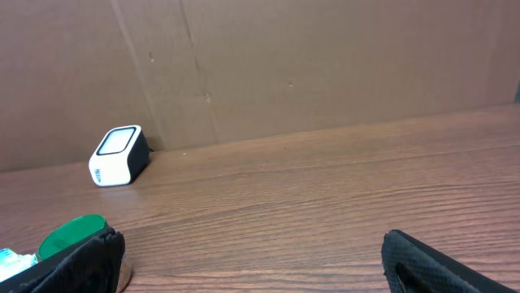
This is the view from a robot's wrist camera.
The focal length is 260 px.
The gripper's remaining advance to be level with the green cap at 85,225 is 15.7cm.
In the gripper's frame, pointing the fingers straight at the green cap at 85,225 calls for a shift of 19.5cm to the left and 13.3cm down.
